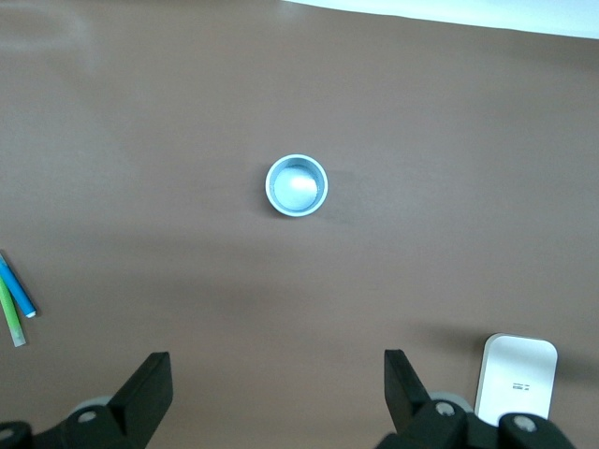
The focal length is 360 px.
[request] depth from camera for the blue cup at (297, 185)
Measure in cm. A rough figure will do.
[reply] About 61 cm from the camera.
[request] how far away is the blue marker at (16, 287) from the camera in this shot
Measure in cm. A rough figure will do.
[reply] It's 61 cm away.
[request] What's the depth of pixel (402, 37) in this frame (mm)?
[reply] Estimated at 605 mm.
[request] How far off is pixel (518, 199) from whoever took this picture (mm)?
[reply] Depth: 617 mm.
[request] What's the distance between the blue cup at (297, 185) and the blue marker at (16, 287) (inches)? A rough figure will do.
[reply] It comes to 20 in.
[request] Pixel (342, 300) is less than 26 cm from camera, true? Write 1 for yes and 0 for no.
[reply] 0
